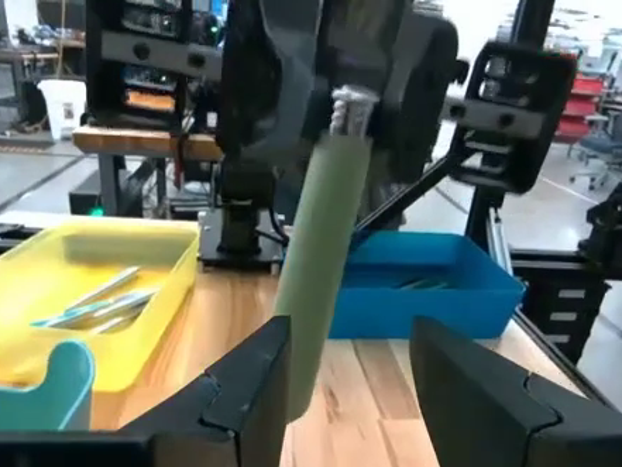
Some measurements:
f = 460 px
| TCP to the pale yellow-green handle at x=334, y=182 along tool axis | 2.7 cm. |
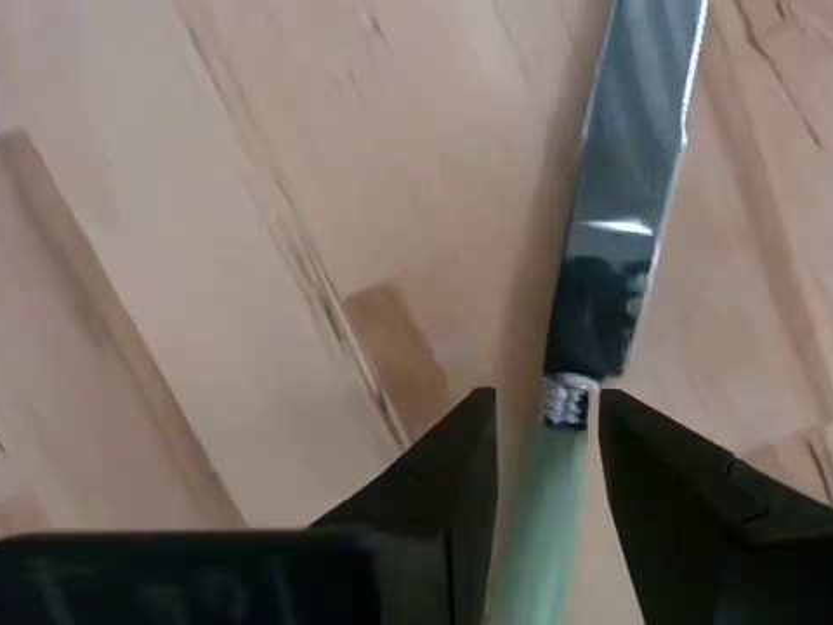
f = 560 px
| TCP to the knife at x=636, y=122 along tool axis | 1.4 cm. |
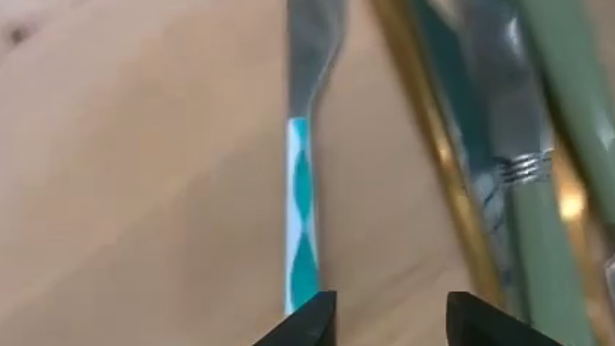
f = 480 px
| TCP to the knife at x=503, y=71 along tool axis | 6.5 cm. |
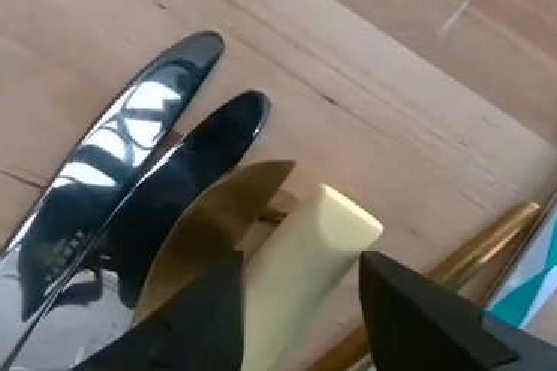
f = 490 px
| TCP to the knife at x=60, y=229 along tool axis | 0.8 cm. |
